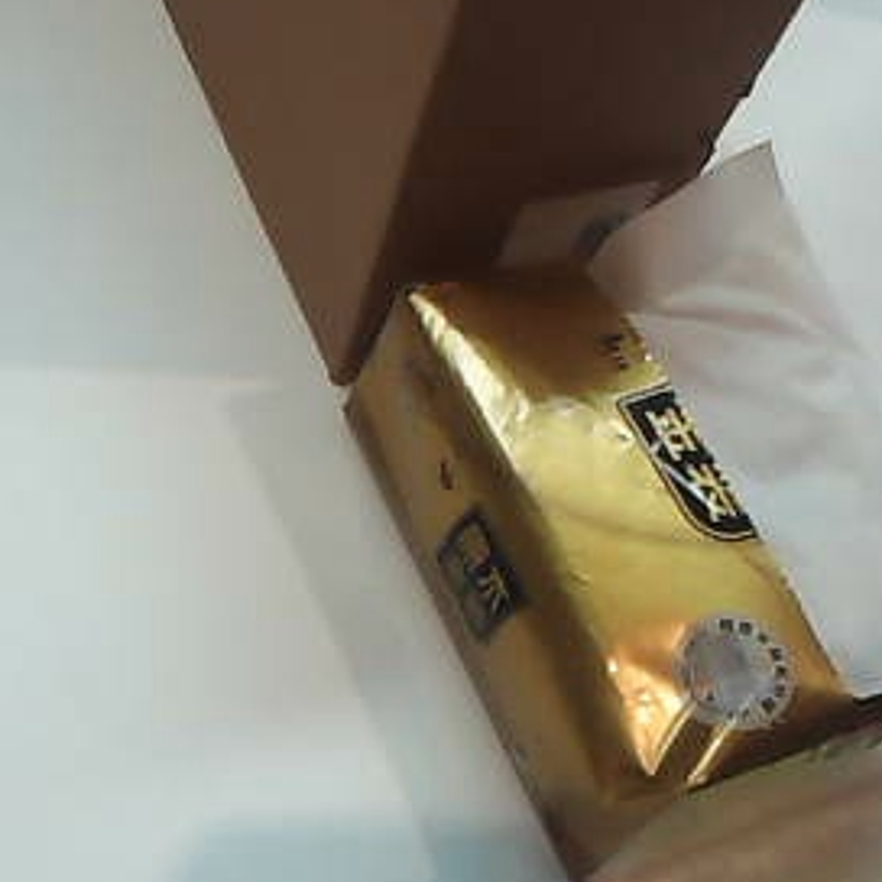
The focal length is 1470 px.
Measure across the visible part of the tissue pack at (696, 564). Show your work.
Real span ≈ 12.5 cm
Opposite edges: (556, 268), (790, 760)
Span in pixels = √((790 - 556)² + (760 - 268)²) = 545 px
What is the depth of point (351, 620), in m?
0.362
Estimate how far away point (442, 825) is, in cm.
33.7
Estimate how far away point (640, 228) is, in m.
0.355
